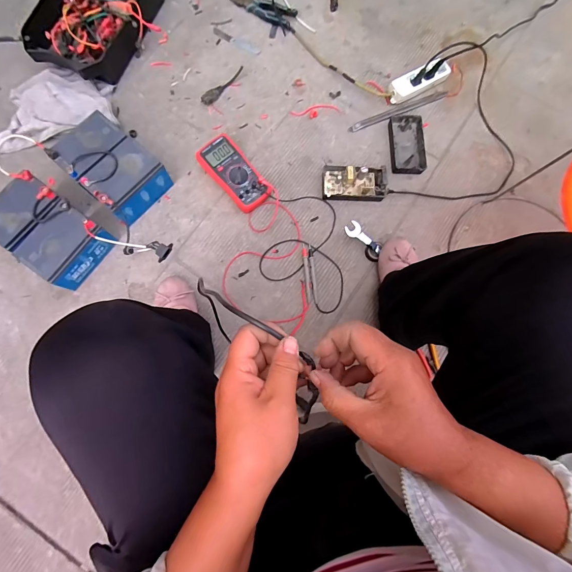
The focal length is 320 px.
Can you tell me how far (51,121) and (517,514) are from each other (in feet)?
3.43

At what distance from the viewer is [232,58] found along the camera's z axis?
0.84 m

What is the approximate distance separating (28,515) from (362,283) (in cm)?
82.8

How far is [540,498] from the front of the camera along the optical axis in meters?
0.22

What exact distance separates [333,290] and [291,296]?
0.328 feet

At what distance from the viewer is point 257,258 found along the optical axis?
2.430 ft

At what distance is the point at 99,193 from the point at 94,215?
0.372 ft

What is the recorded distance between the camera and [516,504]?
0.22 meters

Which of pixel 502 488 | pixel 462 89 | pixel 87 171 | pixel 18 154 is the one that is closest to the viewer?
pixel 502 488

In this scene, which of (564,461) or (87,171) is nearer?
(564,461)

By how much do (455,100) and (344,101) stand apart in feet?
0.97

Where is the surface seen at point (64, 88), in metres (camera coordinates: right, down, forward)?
(-0.526, -0.469, 0.731)

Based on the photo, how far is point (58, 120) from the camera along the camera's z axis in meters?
0.73

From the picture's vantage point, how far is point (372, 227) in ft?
2.53

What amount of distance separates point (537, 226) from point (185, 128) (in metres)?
0.89

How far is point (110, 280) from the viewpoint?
71.1cm

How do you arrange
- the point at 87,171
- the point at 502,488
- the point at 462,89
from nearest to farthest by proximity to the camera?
1. the point at 502,488
2. the point at 87,171
3. the point at 462,89

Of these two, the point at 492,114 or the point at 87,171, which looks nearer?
the point at 87,171

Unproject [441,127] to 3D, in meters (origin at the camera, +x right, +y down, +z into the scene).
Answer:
(0.403, -0.411, 0.831)

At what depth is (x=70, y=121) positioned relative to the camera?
73.3 cm

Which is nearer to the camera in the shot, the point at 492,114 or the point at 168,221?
the point at 168,221

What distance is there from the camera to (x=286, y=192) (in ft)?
2.54

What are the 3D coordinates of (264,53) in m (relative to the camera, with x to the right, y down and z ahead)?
(-0.059, -0.634, 0.857)
